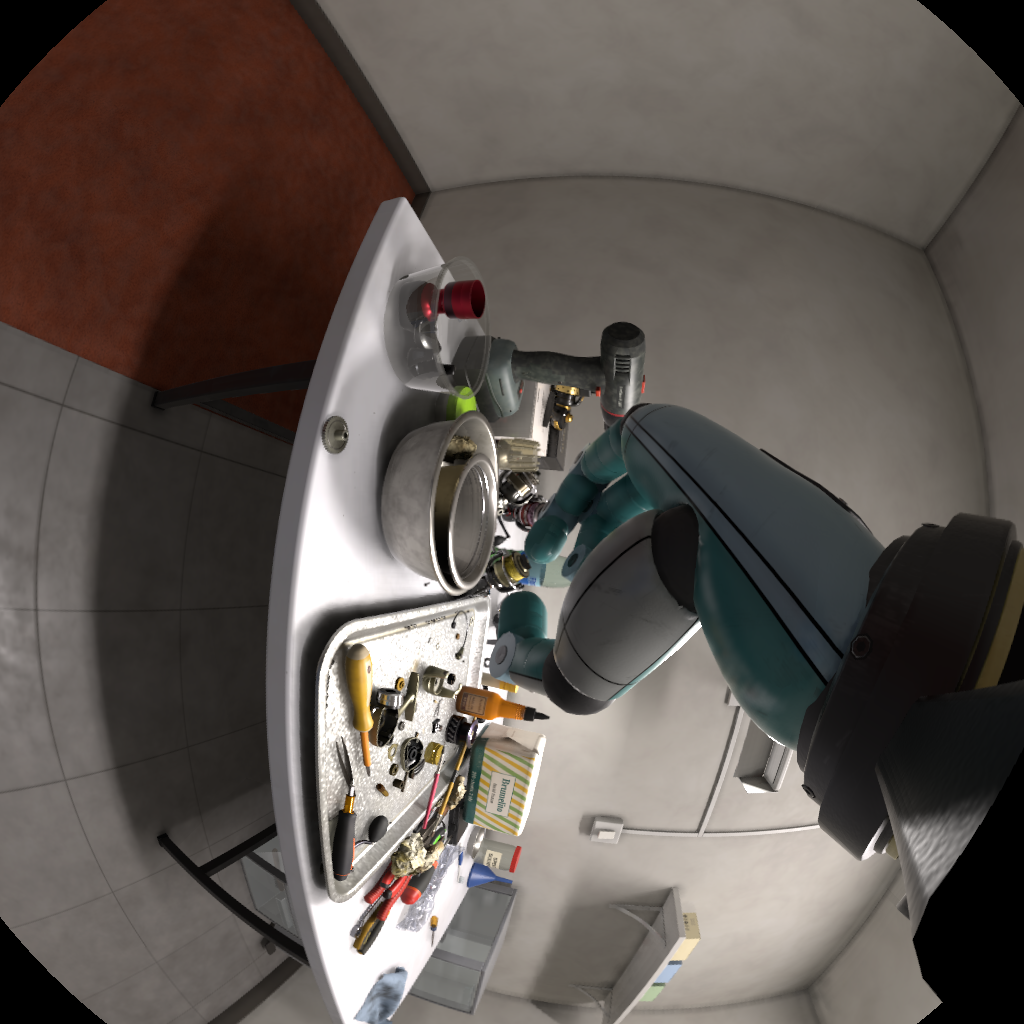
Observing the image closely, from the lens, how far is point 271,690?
24.2 cm

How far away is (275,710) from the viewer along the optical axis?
24.0 centimetres

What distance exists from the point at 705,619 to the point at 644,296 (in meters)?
1.302

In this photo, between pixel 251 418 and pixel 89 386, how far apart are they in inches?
15.78

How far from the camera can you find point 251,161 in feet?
1.959

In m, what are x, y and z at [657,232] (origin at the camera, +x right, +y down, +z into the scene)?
(0.527, -1.013, 1.108)

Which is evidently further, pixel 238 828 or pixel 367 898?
pixel 238 828

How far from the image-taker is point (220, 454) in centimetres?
81.8

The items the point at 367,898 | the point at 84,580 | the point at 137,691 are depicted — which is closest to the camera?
the point at 367,898

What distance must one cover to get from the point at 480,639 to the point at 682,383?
0.888 meters

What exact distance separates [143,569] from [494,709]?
832mm

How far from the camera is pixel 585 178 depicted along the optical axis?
1.215 m

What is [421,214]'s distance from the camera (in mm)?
1368

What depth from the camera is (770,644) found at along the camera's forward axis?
5.3 centimetres

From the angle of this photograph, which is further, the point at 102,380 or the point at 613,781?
the point at 613,781

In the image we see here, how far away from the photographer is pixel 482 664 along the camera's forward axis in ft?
2.150

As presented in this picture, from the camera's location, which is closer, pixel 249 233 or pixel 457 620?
pixel 457 620

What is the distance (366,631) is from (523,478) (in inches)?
13.44

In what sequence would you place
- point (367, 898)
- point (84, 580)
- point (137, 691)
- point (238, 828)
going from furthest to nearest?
1. point (238, 828)
2. point (137, 691)
3. point (84, 580)
4. point (367, 898)

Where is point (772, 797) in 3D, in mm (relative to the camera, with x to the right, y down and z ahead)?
(788, 863, 781)

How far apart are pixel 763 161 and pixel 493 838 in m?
2.632

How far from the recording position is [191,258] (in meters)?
0.573

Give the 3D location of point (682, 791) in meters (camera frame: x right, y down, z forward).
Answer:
(0.491, 0.805, 0.860)
